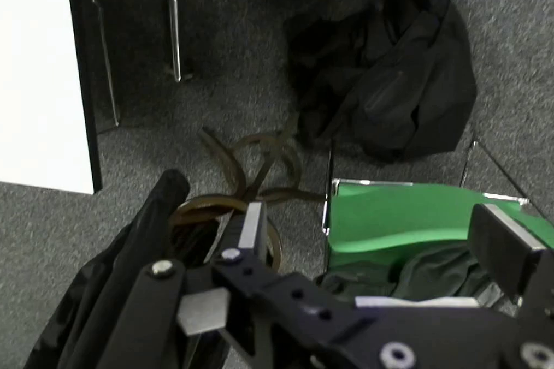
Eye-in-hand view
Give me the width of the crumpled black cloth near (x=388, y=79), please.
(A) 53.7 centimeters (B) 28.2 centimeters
A
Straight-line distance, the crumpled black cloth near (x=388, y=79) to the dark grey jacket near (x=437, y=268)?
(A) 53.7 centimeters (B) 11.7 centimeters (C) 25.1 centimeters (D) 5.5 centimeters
A
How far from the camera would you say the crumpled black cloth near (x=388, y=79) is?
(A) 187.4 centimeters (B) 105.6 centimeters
B
